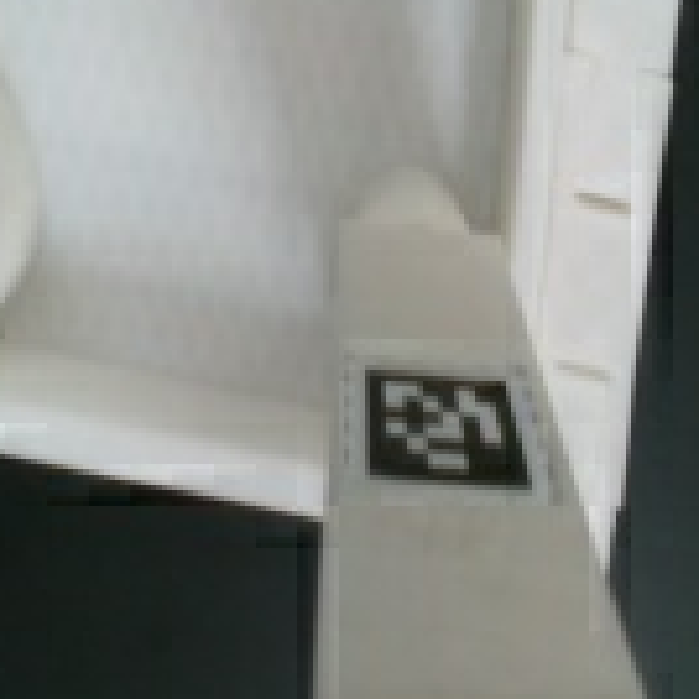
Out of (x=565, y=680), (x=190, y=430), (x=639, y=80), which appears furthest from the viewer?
(x=190, y=430)

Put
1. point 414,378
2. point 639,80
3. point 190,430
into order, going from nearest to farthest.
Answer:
point 414,378 → point 639,80 → point 190,430

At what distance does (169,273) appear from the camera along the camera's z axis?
195mm

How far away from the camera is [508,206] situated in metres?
0.173

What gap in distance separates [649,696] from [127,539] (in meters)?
0.136

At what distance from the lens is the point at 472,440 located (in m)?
0.112

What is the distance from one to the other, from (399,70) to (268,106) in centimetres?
3.0

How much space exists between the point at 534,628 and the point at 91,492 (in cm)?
14.7

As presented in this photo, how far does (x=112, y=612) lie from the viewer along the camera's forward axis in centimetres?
21.1

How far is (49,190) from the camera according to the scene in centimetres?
19.3

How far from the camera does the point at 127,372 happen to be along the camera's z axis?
0.197 m

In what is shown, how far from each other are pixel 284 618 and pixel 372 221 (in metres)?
0.068

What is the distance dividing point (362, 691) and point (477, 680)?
0.011 metres

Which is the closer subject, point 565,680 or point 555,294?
point 565,680

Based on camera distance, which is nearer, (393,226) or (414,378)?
(414,378)

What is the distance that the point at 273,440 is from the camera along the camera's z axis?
18.8cm

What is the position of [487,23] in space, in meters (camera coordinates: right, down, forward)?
(0.031, -0.041, 0.185)

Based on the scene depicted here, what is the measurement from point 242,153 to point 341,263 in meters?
0.043

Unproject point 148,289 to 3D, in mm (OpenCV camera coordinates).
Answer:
(-47, -8, 196)

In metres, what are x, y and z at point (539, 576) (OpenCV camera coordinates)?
(0.021, 0.014, 0.091)

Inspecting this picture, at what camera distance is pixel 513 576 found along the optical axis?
9.1cm

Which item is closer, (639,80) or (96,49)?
(639,80)

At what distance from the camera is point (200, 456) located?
7.30 inches
